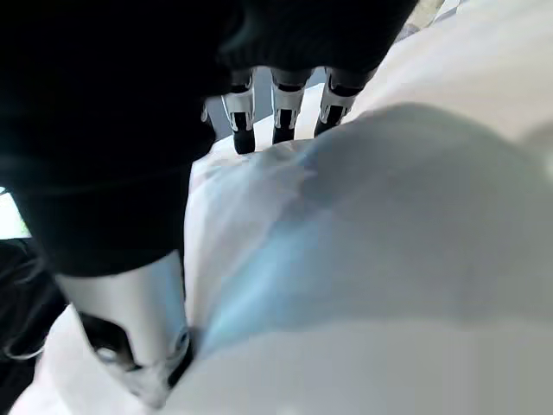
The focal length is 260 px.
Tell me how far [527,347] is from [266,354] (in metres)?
0.065

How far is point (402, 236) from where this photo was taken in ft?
0.291

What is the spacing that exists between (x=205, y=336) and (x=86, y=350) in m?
0.136

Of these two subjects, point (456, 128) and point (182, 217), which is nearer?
point (182, 217)

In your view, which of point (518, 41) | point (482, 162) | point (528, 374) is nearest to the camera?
point (528, 374)

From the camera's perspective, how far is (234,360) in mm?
76

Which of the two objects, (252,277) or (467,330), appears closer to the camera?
(467,330)

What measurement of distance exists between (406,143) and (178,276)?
10.5 cm

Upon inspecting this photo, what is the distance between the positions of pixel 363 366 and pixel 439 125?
0.103 metres

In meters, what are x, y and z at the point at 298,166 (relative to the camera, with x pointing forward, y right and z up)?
(0.120, 0.013, 0.024)

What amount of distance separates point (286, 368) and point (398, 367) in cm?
2.9

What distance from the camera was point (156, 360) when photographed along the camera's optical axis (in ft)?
0.241

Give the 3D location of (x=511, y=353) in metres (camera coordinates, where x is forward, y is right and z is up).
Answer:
(0.062, 0.059, -0.033)

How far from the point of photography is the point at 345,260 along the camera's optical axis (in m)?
0.088

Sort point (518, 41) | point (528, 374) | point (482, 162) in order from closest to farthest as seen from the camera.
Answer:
point (528, 374), point (482, 162), point (518, 41)

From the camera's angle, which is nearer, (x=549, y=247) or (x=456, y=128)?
(x=549, y=247)

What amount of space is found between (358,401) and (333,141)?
101mm

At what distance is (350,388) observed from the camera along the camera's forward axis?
7.0 centimetres

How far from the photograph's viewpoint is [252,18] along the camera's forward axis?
0.057 metres

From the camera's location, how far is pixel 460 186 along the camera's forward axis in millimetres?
95

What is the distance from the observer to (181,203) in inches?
2.46

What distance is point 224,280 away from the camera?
0.343ft

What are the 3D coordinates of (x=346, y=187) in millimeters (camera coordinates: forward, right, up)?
(107, 31, 12)
